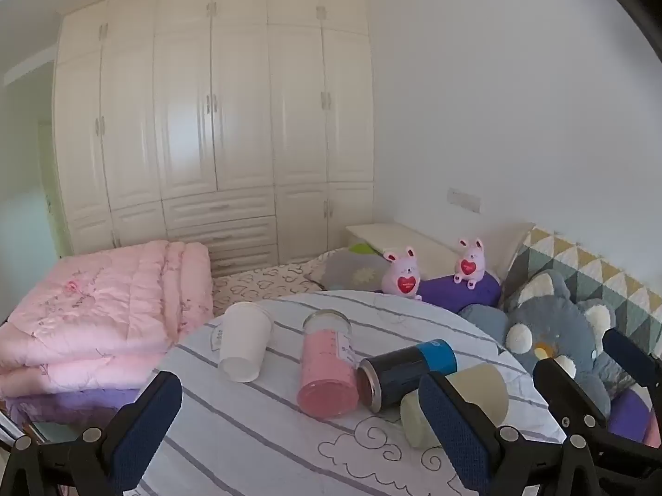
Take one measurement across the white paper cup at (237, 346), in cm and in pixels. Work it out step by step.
Physical span ≈ 10.7 cm
Edges: (228, 377), (252, 302)
Apparent span = √((252 - 228)² + (377 - 302)²) = 79 px
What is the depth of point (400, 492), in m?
0.208
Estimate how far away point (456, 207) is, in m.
1.347
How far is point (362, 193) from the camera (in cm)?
214.0
